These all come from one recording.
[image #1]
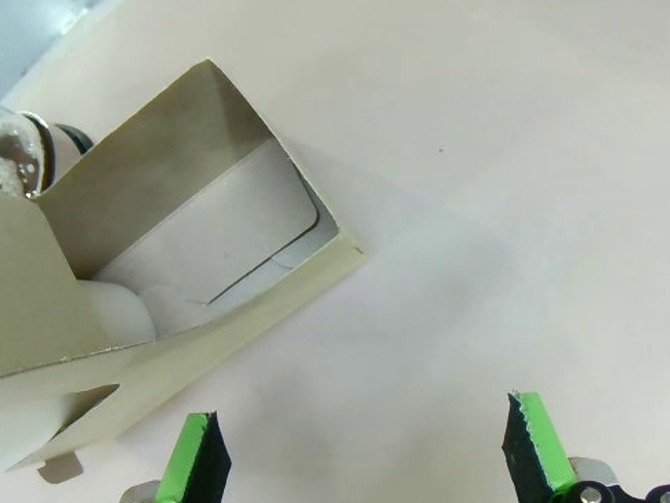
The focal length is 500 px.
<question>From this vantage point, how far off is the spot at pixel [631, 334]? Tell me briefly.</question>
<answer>8.4 inches or so.</answer>
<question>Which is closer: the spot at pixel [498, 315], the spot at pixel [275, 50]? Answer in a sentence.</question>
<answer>The spot at pixel [498, 315] sits closer.</answer>
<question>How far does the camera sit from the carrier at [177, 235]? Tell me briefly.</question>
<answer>10.4 inches.</answer>
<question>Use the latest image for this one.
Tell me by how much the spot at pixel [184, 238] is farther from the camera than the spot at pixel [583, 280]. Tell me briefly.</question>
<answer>Around 1.6 inches deeper.</answer>
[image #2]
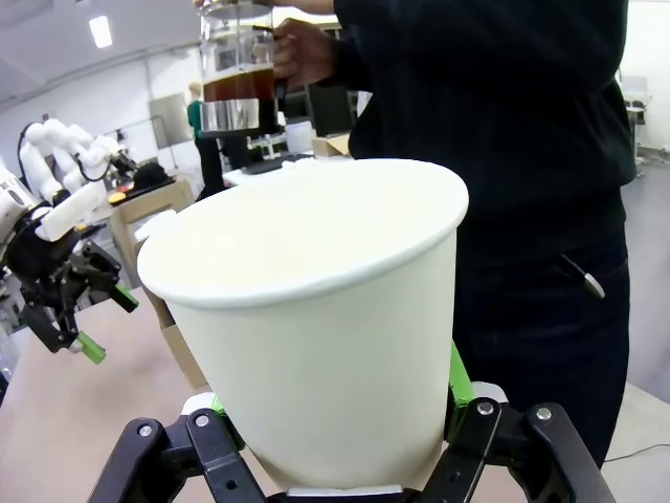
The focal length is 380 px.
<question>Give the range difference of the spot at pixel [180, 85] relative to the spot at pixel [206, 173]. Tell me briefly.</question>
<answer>46.9 inches behind.</answer>
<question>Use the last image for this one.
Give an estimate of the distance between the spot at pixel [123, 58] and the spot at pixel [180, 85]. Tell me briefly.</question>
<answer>About 43.5 inches.</answer>
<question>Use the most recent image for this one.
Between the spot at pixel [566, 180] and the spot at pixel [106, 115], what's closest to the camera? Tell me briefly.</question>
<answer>The spot at pixel [566, 180].</answer>
